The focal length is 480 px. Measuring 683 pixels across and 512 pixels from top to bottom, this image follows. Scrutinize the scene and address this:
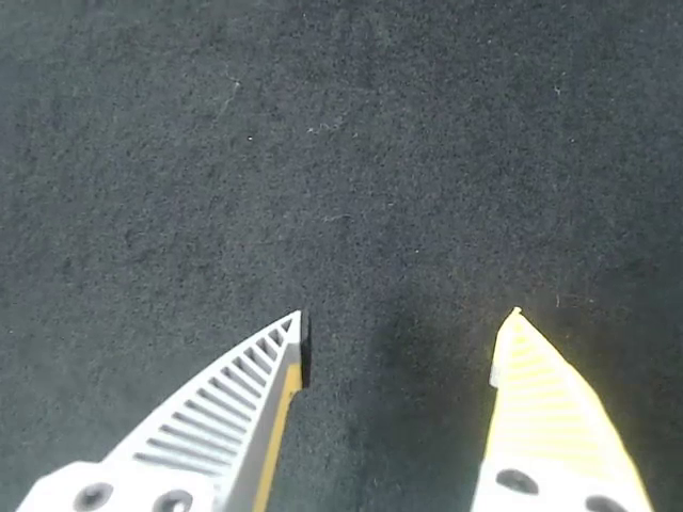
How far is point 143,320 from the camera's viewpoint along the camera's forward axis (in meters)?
0.172

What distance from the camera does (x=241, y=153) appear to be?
0.599 ft

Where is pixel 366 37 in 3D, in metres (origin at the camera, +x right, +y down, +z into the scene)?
(0.014, -0.082, 0.187)

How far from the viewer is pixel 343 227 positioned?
0.170 m

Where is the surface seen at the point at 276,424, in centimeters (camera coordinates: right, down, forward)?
(-1.1, 3.6, 10.1)

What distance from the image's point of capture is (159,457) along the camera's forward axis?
81mm

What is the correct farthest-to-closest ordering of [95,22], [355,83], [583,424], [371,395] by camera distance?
[95,22]
[355,83]
[371,395]
[583,424]

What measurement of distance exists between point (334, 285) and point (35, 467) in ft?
0.389

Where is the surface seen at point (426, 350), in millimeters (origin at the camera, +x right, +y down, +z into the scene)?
(31, 32, 156)

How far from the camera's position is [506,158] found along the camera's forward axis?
16.7 centimetres

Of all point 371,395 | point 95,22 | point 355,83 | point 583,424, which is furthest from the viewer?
point 95,22

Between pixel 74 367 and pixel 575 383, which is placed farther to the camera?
pixel 74 367

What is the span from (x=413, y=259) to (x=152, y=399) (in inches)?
3.94

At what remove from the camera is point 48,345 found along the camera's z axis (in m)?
0.175

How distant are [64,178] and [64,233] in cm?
2.3

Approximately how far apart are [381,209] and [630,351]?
0.290 feet

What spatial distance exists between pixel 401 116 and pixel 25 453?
17.6cm

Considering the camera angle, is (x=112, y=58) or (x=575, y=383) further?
(x=112, y=58)

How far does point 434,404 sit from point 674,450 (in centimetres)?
6.9

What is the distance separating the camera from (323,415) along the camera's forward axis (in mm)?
155

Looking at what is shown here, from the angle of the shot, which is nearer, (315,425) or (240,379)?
(240,379)

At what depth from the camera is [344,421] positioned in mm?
154

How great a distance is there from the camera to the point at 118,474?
75 millimetres
